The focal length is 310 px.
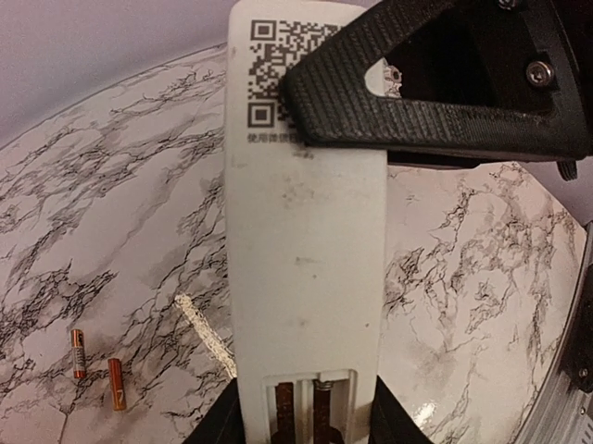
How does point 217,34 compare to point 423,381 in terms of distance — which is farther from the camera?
point 217,34

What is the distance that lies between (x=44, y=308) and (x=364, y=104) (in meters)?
0.322

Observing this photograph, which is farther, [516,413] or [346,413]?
[516,413]

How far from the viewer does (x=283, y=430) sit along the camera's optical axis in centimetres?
7.9

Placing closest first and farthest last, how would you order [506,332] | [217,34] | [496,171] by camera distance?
1. [506,332]
2. [496,171]
3. [217,34]

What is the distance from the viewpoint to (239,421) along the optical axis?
0.072 meters

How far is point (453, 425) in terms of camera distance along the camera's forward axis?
0.218 meters

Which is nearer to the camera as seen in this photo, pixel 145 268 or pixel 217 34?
pixel 145 268

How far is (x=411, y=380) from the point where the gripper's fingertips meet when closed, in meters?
0.190

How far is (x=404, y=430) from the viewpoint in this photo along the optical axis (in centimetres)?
5.9

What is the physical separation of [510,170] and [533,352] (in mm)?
289

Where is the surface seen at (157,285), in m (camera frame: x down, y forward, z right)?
(0.051, 0.256, -0.129)

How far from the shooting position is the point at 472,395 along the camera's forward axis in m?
0.234

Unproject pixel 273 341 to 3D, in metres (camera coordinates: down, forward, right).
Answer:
(0.025, 0.066, -0.006)

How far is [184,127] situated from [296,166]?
359mm

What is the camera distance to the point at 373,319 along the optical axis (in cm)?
6.9

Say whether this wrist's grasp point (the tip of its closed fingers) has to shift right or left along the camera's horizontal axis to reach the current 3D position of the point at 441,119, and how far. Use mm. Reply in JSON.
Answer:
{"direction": "right", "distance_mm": 28}

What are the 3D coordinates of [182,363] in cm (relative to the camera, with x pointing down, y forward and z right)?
(10.9, 22.4, -9.6)

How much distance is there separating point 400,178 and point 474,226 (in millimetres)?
110

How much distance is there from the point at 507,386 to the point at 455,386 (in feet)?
0.218

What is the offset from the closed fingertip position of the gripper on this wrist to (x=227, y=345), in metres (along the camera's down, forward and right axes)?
(0.042, 0.145, -0.062)

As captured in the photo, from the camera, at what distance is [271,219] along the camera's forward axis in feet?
0.206

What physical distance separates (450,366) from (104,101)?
1.843ft

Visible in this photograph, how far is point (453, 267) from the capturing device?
0.306 m

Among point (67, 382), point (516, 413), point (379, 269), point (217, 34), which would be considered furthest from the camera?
point (217, 34)

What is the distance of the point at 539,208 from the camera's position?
1.261 ft

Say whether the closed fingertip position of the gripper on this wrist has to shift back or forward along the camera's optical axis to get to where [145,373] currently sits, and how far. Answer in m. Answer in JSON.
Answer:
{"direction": "forward", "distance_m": 0.121}
